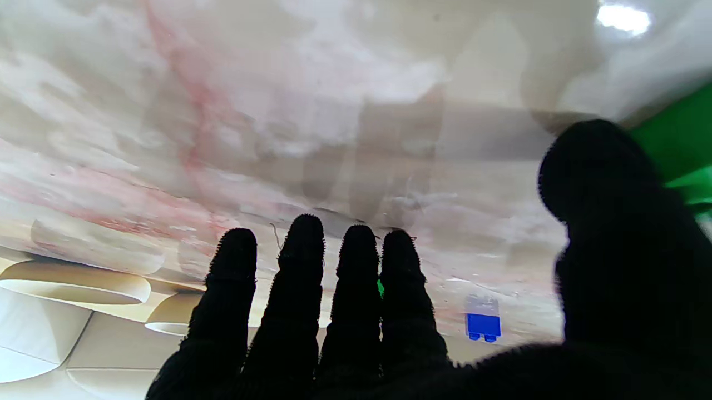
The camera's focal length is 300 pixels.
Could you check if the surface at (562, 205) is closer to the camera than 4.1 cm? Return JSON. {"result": false}
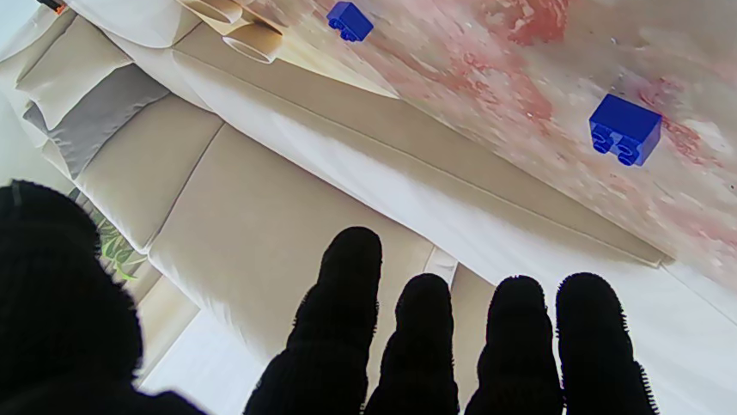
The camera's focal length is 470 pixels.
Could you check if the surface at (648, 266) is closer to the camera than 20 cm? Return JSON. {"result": false}
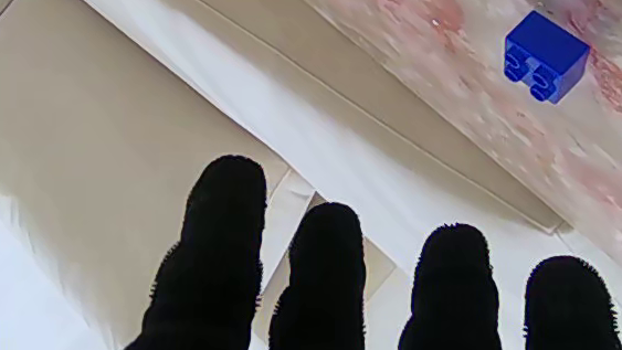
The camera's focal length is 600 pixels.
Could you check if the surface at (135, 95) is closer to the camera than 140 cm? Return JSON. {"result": true}
